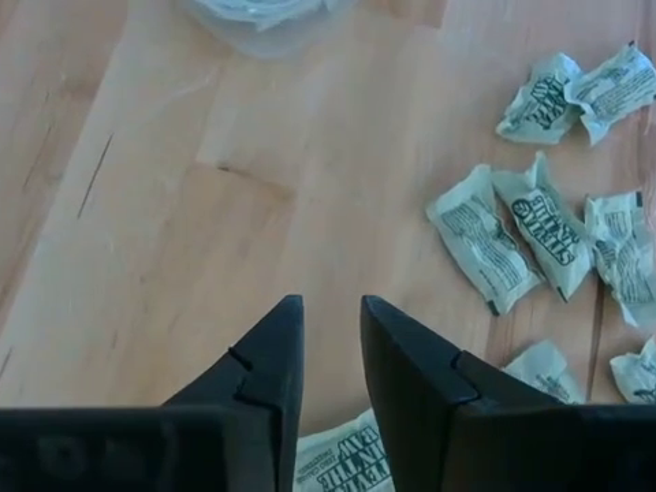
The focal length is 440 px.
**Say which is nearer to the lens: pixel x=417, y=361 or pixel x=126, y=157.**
Pixel x=417, y=361, I think.

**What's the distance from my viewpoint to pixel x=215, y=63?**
Its depth is about 185 millimeters.

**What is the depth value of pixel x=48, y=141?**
Estimated at 167 millimeters.

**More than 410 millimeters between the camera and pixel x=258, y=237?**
no

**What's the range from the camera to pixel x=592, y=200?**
About 198 millimeters from the camera.

